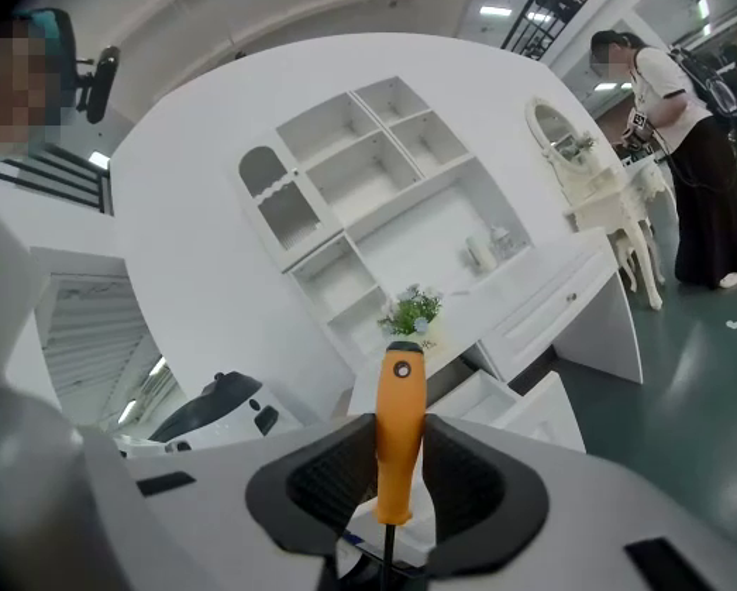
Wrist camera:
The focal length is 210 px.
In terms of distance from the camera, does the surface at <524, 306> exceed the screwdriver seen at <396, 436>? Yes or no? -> Yes.
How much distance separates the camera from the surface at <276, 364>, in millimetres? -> Around 1076 mm.
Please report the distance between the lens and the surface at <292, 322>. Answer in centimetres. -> I'd estimate 107.2 cm.
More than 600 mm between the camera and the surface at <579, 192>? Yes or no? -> Yes.
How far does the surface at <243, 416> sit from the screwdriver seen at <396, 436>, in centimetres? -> Straight line: 79.2 cm.
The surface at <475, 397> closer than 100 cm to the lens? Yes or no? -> Yes.
